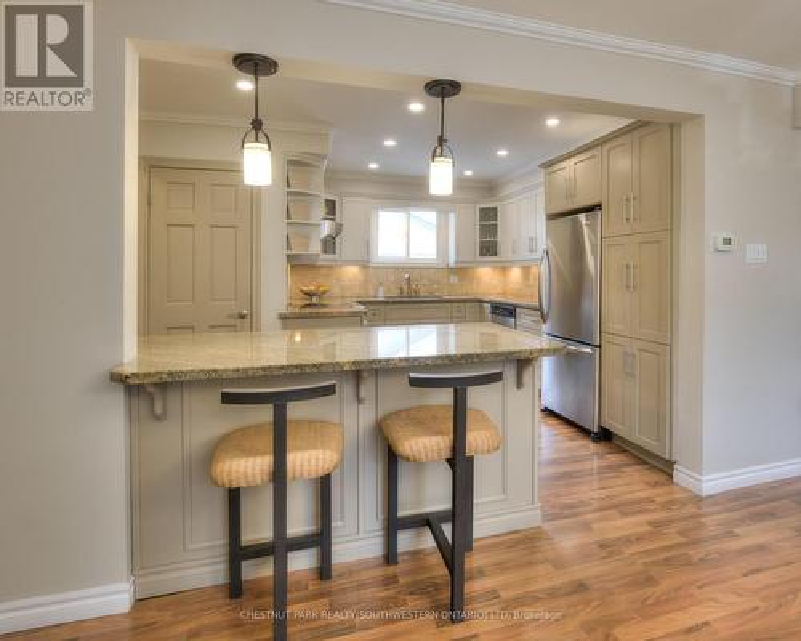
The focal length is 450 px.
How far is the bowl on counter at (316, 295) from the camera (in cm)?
477.9
